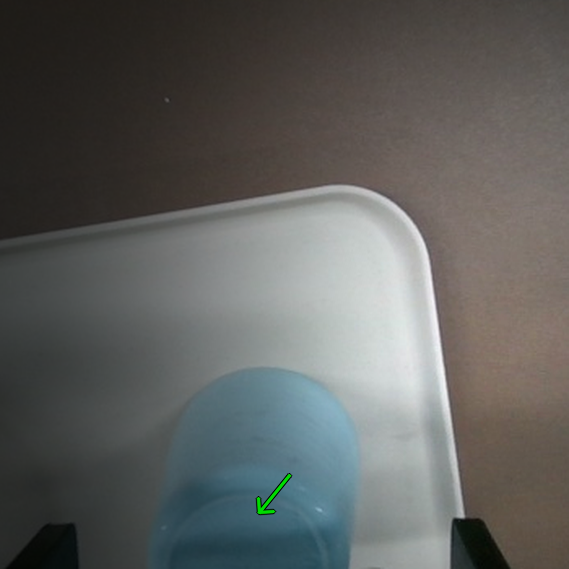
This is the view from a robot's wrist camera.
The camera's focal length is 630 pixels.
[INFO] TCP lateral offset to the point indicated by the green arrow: 0.1 in to the left
